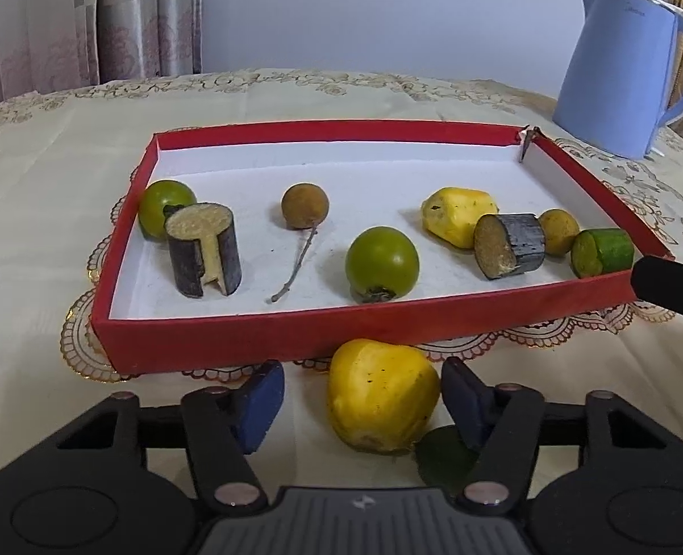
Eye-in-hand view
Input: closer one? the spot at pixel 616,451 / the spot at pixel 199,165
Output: It looks like the spot at pixel 616,451 is nearer.
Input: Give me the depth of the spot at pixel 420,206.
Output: About 27.9 centimeters.
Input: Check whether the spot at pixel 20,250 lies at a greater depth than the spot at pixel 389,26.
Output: No
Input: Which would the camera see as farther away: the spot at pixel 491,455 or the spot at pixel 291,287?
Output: Farther: the spot at pixel 291,287
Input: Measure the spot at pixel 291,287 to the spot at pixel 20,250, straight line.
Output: I get 18.2 centimeters.
